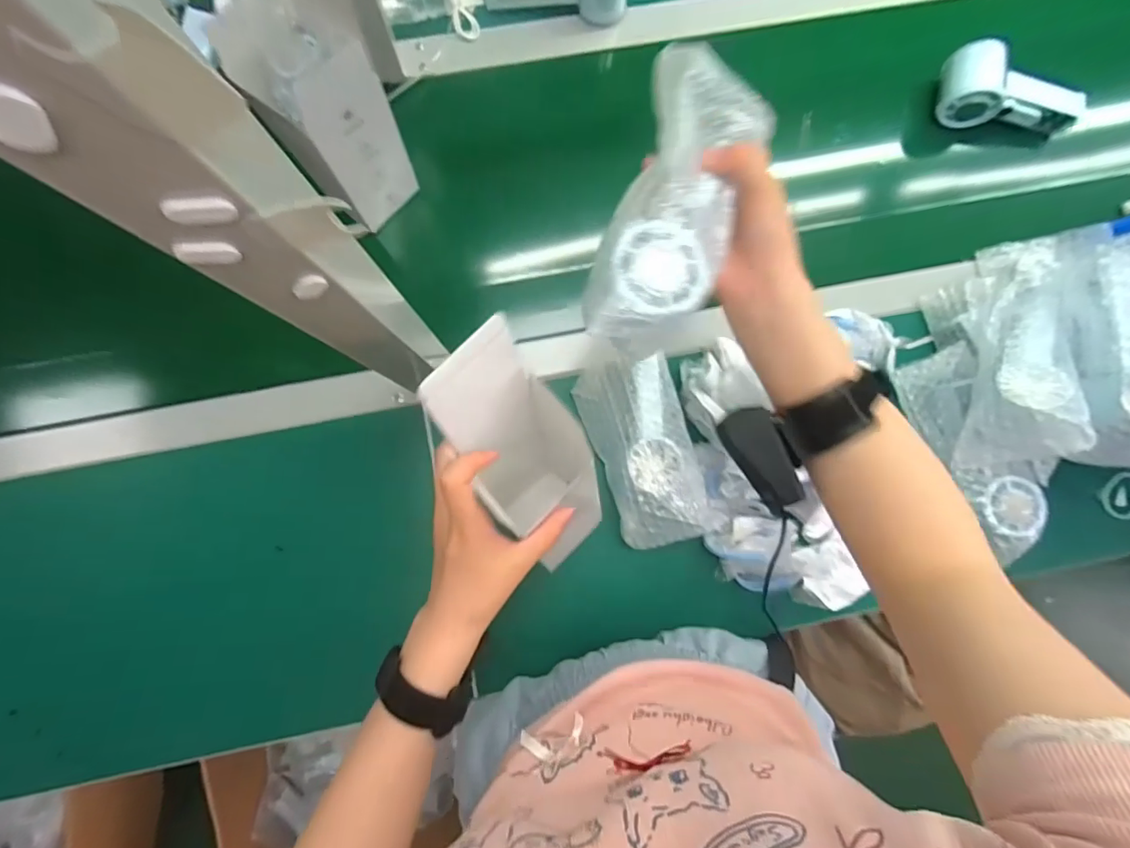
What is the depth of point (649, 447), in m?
0.455
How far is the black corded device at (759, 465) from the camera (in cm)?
34.4
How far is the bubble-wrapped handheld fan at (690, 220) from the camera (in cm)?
30.1
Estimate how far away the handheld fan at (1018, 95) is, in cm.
54.6
